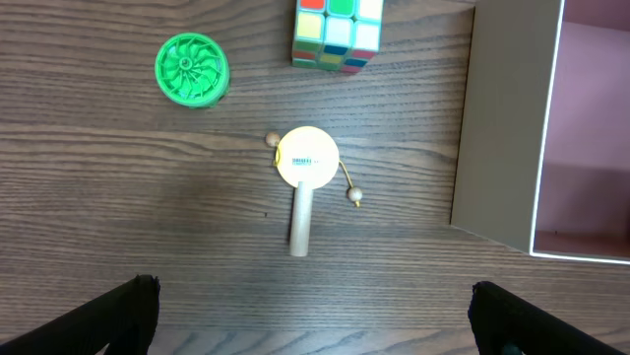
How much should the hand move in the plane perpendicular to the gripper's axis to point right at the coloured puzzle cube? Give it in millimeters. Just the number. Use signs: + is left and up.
(-14, 71)
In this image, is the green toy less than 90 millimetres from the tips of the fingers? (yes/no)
no
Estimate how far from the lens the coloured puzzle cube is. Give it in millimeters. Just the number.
204
